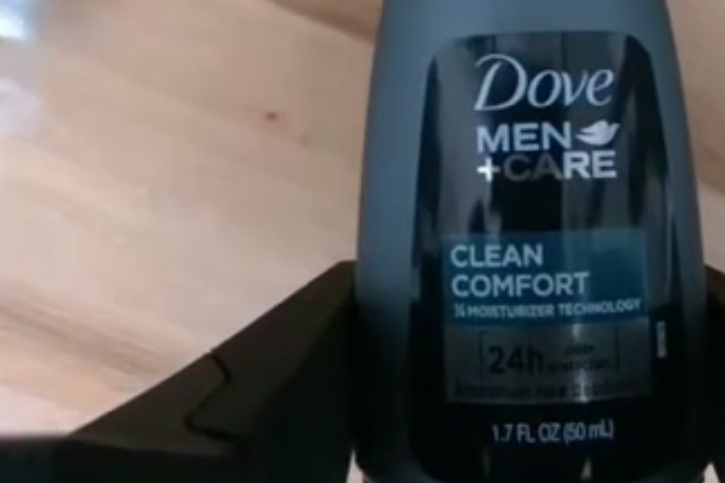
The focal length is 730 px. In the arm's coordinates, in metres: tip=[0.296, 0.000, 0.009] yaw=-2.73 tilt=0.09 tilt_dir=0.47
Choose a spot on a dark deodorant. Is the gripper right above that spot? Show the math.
Dark deodorant: at (535, 192)
Where the gripper would land: (526, 302)
Error right in the image ~ 0.000 m
Error up in the image ~ 0.026 m
Image right, in the arm's axes = (cos(yaw), sin(yaw)) = (cos(-2.73), sin(-2.73)) = (-0.916, -0.400)
Image up, in the arm's axes = (-sin(yaw), cos(yaw)) = (0.400, -0.916)
Move = error right * image right + error up * image up = 0.000 * (-0.916, -0.400) + 0.026 * (0.400, -0.916) = (0.010, -0.024) m
Target = tip + move = (0.296, 0.000) + (0.010, -0.024) = (0.306, -0.024) m
Distance to move = sqrt(0.010**2 + (-0.024)**2) = 0.026 m
Lined up (within 0.02 m)? 0.026 >= 0.02, so no
